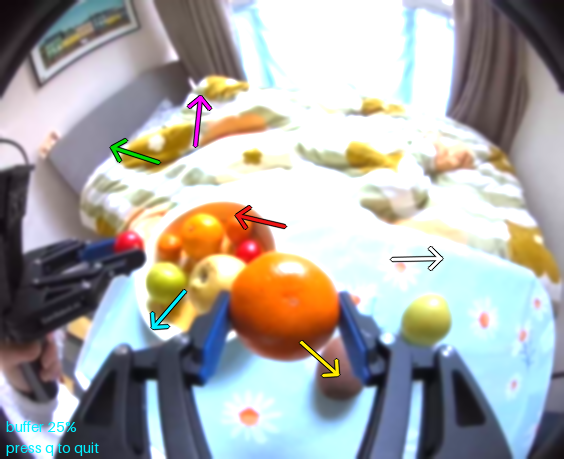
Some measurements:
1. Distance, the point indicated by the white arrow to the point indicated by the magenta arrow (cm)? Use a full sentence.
The point indicated by the white arrow and the point indicated by the magenta arrow sit about 113.0 cm from each other.
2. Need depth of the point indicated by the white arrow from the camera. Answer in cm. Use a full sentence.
Judging by eye, the point indicated by the white arrow is 23.1 cm from the camera.
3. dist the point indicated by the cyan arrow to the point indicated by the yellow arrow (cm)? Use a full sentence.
A string stretched from the point indicated by the cyan arrow to the point indicated by the yellow arrow would measure 20.3 cm.
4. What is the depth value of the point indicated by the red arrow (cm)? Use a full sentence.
Measured from the camera, the point indicated by the red arrow is 29.3 cm away.
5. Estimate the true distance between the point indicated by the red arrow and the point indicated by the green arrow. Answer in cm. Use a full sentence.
As the crow flies, the point indicated by the red arrow to the point indicated by the green arrow is 114.5 cm.
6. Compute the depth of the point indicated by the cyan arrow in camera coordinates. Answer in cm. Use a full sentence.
In camera coordinates, the point indicated by the cyan arrow has a depth of 20.5 cm.
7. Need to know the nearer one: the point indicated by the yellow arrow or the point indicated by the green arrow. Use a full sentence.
Of the point indicated by the yellow arrow and the point indicated by the green arrow, nearest the camera position is the point indicated by the yellow arrow.
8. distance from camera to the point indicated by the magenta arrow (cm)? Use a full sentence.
Measured from the camera, the point indicated by the magenta arrow is 83.8 cm away.
